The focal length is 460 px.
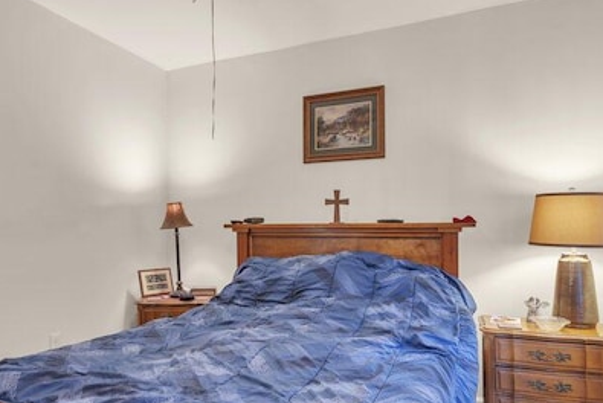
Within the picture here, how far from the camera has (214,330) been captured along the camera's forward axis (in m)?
1.99

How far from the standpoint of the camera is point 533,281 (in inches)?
115

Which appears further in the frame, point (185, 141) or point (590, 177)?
point (185, 141)

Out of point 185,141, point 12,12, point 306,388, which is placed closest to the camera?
point 306,388

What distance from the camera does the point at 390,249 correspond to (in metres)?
2.84

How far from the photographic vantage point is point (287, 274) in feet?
8.56

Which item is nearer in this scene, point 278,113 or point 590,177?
point 590,177

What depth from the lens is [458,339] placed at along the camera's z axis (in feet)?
6.58

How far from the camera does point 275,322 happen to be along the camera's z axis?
2074 mm

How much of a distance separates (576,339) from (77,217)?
9.90 feet

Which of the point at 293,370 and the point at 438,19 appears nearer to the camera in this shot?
the point at 293,370

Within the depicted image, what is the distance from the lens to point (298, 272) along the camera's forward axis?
259 centimetres

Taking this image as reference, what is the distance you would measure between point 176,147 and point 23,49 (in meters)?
1.42

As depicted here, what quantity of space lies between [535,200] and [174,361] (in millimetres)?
2222

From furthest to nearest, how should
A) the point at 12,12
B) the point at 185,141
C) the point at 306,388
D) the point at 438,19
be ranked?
the point at 185,141
the point at 438,19
the point at 12,12
the point at 306,388

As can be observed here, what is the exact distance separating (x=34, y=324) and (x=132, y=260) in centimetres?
93

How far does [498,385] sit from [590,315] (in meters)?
0.61

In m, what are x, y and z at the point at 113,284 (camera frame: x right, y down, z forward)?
(-1.40, 0.62, 3.31)

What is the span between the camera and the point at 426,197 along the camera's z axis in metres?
3.16

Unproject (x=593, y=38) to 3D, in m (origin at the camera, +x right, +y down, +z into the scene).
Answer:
(1.69, -0.94, 2.90)

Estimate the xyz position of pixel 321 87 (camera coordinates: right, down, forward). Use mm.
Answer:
(134, -835, 3499)

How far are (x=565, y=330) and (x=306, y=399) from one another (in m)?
1.85

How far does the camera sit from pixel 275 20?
3.17m
